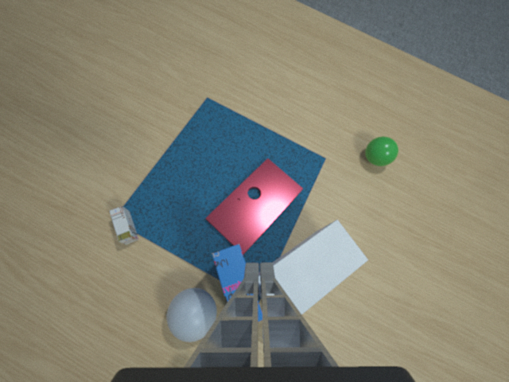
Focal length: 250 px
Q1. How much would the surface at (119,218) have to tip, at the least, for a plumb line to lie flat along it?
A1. 90 deg

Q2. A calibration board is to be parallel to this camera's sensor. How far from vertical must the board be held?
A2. 69 deg

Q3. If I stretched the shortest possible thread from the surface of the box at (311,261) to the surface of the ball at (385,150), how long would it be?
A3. 172mm

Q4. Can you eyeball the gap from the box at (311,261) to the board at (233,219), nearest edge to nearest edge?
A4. 37mm

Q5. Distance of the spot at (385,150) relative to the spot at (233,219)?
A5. 299mm

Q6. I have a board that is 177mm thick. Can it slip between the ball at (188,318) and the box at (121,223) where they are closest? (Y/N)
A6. N

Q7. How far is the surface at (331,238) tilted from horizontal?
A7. 0 deg

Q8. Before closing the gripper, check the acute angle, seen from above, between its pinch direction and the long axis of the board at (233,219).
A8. 47 deg

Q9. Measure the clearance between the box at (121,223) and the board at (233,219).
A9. 109mm

